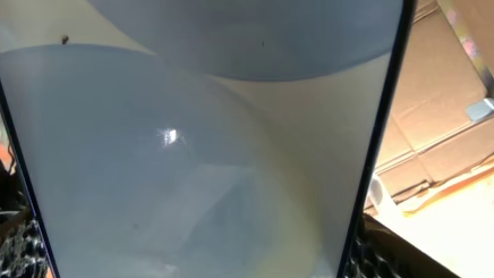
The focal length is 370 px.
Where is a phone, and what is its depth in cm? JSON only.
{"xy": [193, 61], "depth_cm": 6.6}
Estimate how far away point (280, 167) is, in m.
0.077
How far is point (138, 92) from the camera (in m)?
0.069
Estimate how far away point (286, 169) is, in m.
0.077
